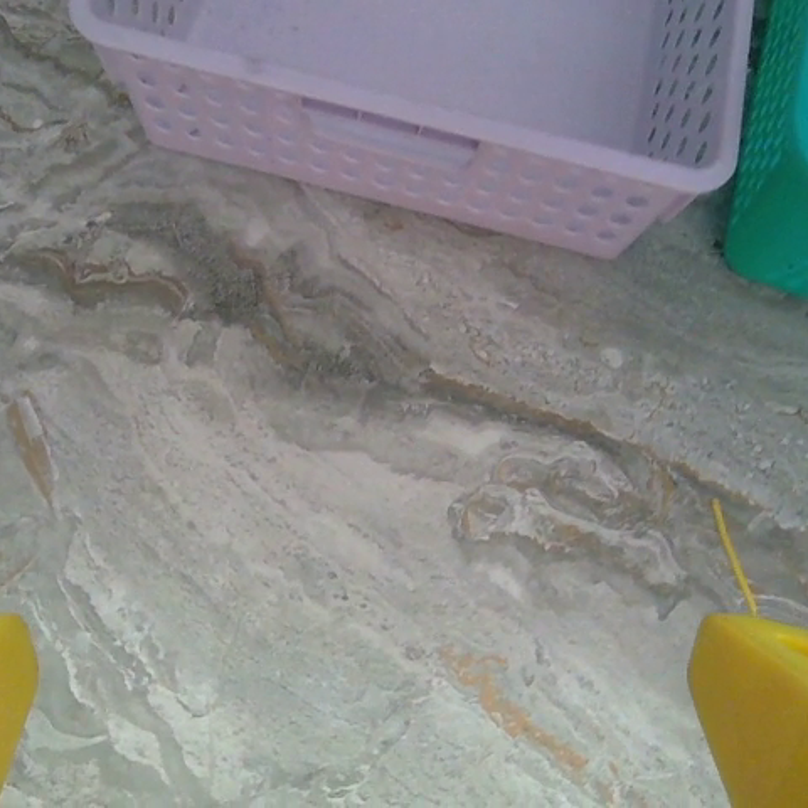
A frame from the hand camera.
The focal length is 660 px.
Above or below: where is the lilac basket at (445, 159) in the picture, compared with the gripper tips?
above
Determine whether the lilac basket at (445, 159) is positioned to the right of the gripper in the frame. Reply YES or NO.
YES
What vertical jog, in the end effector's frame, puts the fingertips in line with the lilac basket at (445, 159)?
up 46mm
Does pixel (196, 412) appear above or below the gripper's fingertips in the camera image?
above
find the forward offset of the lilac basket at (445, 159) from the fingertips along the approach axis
about 217mm
